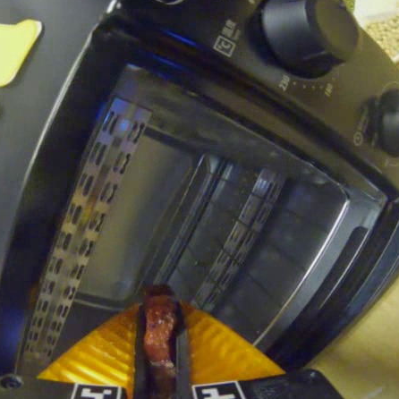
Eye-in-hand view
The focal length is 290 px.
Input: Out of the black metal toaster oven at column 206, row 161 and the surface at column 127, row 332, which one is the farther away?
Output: the black metal toaster oven at column 206, row 161
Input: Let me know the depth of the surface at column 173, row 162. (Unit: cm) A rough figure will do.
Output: approx. 31 cm
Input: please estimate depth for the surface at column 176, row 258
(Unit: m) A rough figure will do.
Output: approx. 0.30 m
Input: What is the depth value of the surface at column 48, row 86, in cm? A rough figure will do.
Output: approx. 40 cm
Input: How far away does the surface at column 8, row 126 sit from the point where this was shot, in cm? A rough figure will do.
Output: approx. 39 cm
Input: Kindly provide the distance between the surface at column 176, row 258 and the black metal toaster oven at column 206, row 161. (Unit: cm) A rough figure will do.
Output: approx. 12 cm
